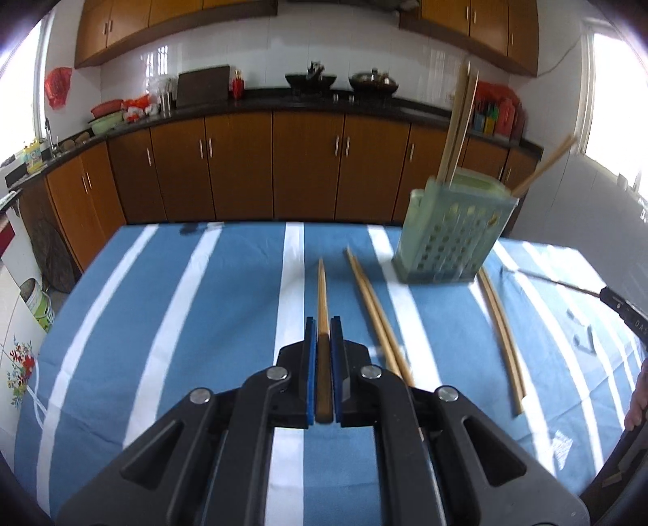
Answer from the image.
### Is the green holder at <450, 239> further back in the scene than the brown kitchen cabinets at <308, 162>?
no

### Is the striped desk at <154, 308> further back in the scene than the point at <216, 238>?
no

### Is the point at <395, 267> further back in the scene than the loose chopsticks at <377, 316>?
yes

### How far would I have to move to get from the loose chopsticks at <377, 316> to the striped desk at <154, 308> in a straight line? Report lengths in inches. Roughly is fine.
10 in

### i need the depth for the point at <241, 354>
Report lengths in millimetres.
221 mm

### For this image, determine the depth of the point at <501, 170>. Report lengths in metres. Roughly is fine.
1.34 m

